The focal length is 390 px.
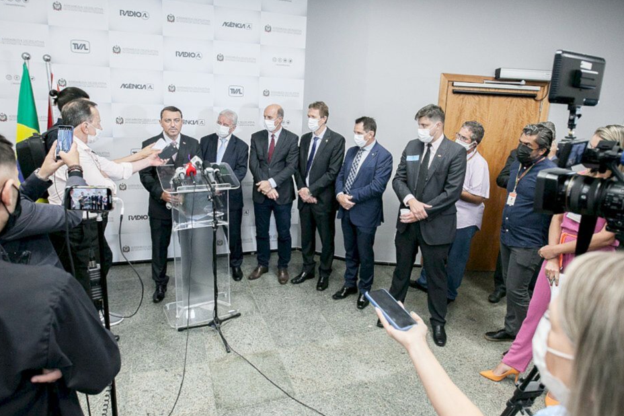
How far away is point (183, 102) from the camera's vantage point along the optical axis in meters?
4.14

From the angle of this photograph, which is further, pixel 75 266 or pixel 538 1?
pixel 538 1

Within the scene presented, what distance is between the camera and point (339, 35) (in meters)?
4.26

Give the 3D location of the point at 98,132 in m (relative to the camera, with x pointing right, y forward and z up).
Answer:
(-2.02, 3.69, 0.71)

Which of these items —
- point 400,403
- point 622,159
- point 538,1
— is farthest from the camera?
point 538,1

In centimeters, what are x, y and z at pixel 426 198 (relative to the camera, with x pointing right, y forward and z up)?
(86, 290, 7)

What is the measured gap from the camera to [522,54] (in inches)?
161

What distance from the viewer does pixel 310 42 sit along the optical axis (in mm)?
4443

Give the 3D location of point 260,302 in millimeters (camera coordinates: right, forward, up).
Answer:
(-460, 3487, -844)

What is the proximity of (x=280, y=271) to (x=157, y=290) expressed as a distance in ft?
3.85

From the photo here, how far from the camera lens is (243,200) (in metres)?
4.05

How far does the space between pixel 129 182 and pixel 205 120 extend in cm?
104

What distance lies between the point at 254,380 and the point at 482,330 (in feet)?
6.26

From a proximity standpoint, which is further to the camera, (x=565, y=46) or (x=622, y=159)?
(x=565, y=46)

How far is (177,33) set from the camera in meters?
4.00

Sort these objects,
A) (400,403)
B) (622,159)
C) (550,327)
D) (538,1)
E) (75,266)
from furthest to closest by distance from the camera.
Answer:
1. (538,1)
2. (75,266)
3. (400,403)
4. (622,159)
5. (550,327)

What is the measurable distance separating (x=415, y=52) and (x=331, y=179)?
1729mm

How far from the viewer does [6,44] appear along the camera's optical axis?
354cm

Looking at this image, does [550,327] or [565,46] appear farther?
[565,46]

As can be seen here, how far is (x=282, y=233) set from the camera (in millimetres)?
3989

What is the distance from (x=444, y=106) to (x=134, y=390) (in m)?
3.78

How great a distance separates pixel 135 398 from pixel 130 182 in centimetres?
248

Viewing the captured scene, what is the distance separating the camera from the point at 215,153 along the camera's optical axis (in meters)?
3.87
